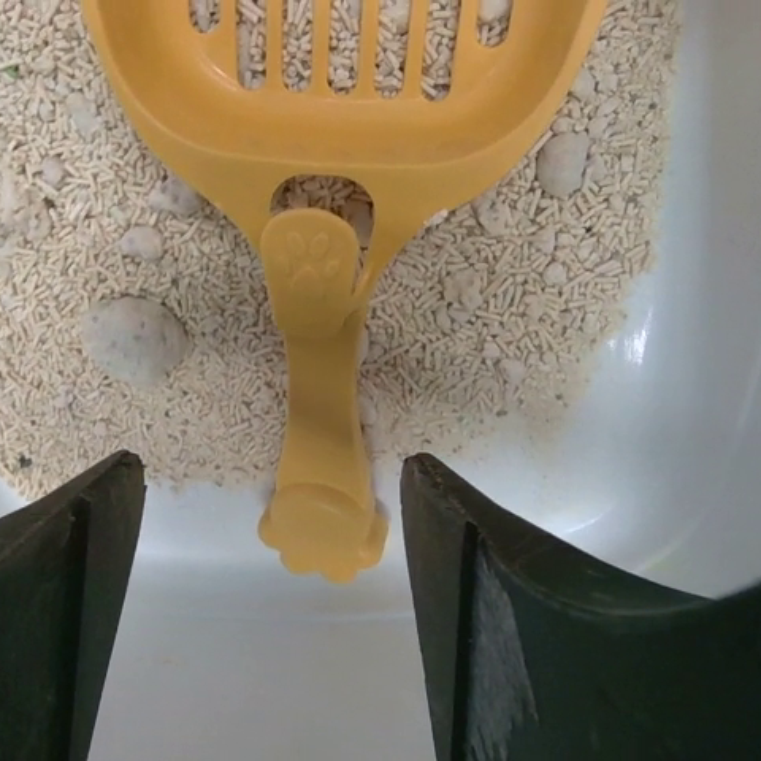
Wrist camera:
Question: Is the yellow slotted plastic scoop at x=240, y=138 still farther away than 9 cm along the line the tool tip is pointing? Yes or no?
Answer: no

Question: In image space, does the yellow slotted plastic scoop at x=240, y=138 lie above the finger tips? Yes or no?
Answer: yes

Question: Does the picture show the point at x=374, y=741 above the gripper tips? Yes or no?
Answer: no

